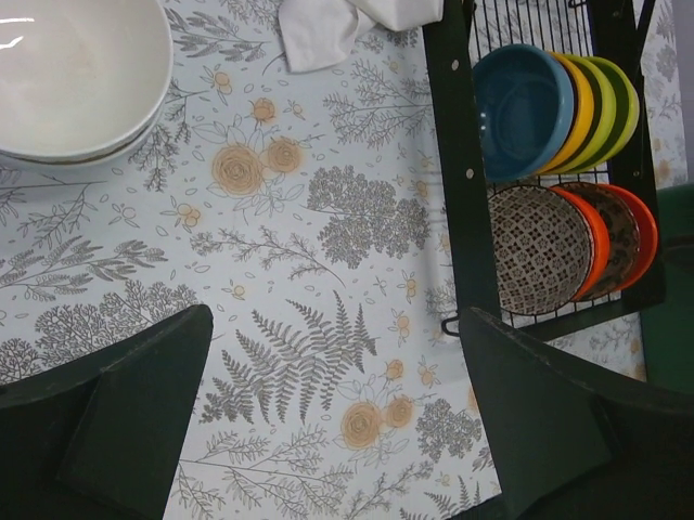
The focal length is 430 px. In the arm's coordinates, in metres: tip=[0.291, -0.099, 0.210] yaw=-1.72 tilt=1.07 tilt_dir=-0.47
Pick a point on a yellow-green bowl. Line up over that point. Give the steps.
Yellow-green bowl: at (603, 92)
Spot straight below the gripper: (211, 311)
Gap right in the picture ≈ 0.297 m
Gap up in the picture ≈ 0.190 m
Picture right, in the arm's axes = (cos(yaw), sin(yaw)) = (cos(-1.72), sin(-1.72)) = (-0.149, -0.989)
Picture up, in the arm's axes = (-sin(yaw), cos(yaw)) = (0.989, -0.149)
Move = gap right × picture right + gap up × picture up = 0.297 × (-0.149, -0.989) + 0.190 × (0.989, -0.149) = (0.144, -0.322) m
Goal = tip + move = (0.291, -0.099) + (0.144, -0.322) = (0.435, -0.421) m
Distance to move = √(0.144² + (-0.322)²) = 0.353 m
Lined up before moving (within 0.02 m)? 0.353 ≥ 0.02, so no
